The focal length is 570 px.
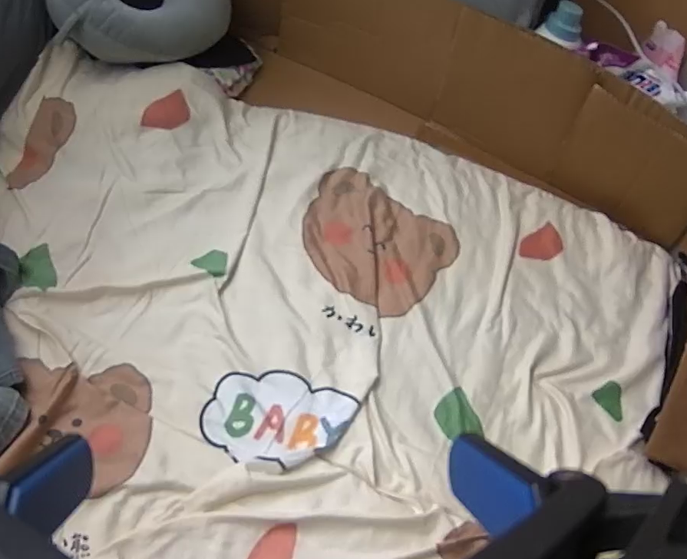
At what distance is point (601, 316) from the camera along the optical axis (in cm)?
69.1

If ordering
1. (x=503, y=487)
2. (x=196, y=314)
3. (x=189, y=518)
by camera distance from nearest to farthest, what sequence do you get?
(x=503, y=487) → (x=189, y=518) → (x=196, y=314)

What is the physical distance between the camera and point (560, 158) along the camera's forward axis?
2.566 feet

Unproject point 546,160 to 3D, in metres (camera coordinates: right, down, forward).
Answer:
(0.307, -0.179, 0.803)

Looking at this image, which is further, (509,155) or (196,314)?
(509,155)

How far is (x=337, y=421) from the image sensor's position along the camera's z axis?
0.568 m

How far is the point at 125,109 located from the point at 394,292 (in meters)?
0.432

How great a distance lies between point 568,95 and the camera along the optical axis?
711 millimetres

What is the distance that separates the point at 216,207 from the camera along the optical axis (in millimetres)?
692

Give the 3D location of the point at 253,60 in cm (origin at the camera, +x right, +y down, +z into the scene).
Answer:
(-13.9, -35.8, 86.7)

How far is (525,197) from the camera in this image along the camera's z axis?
30.92 inches

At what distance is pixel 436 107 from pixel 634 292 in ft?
1.329

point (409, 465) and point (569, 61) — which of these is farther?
point (569, 61)

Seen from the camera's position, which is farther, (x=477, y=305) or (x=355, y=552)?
(x=477, y=305)

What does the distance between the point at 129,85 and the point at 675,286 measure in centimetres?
82.0

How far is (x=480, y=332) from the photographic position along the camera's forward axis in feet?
2.152

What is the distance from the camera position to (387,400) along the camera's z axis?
59.4cm

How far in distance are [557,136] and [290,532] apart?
63.0cm

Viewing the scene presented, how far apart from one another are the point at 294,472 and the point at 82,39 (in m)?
0.619

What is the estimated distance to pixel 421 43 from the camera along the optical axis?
78.3 centimetres

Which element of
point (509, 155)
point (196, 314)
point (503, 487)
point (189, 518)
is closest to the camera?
point (503, 487)

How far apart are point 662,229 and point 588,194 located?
0.128m

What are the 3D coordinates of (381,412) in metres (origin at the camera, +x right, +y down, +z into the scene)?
(0.042, 0.139, 0.585)
